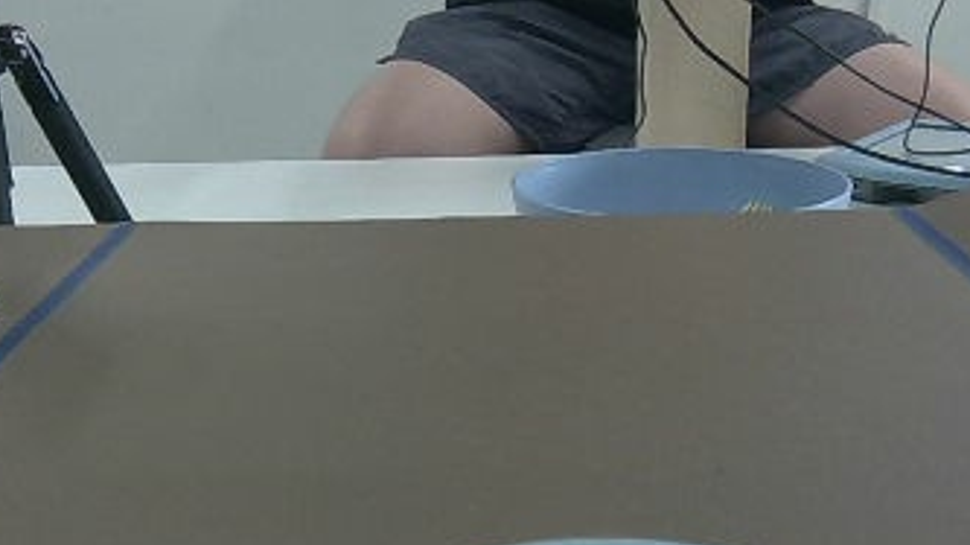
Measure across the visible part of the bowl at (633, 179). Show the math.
Actual span ≈ 19.6 cm
Edges: (514, 182), (849, 182)
Span in the image = 849 − 514 = 335 px
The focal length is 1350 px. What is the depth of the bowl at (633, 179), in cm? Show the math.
Distance = focal length × actual span / span in the image = 1350 × 19.6 / 335 = 79.0 cm
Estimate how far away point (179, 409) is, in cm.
46.4
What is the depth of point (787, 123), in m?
1.491
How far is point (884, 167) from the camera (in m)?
1.110
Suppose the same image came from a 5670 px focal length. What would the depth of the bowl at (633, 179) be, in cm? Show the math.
Distance = focal length × actual span / span in the image = 5670 × 19.6 / 335 = 331.7 cm
